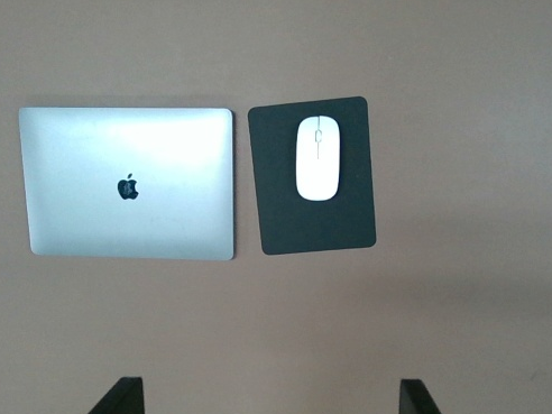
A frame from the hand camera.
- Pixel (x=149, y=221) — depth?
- 635 mm.
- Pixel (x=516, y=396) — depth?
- 616 mm.
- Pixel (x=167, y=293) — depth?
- 652 mm.
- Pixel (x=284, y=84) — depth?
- 606 mm.
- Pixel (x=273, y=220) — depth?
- 627 mm.
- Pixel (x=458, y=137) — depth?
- 590 mm.
